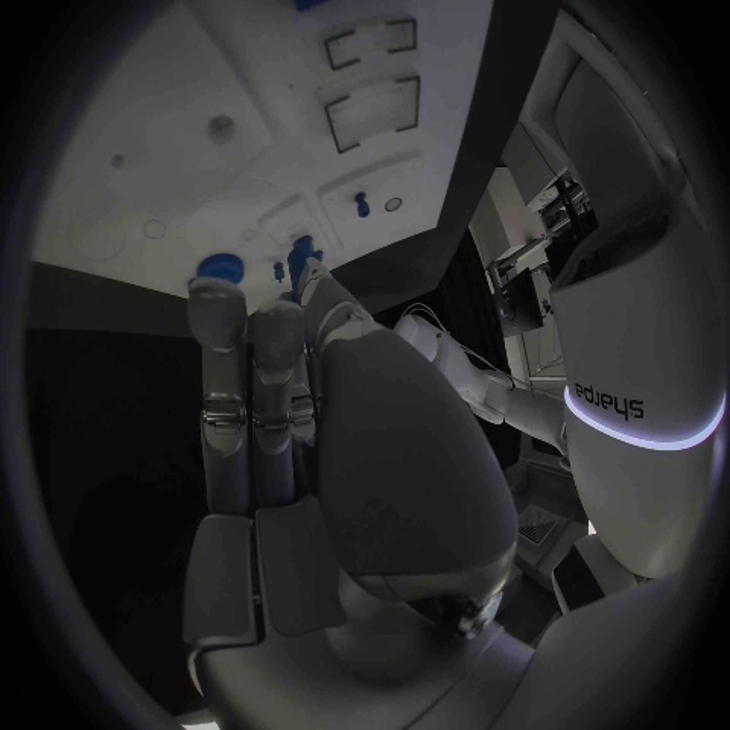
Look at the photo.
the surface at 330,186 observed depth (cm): 17.4
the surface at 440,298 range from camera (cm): 124.8
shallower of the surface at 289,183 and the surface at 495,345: surface at 289,183
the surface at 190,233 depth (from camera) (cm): 14.4
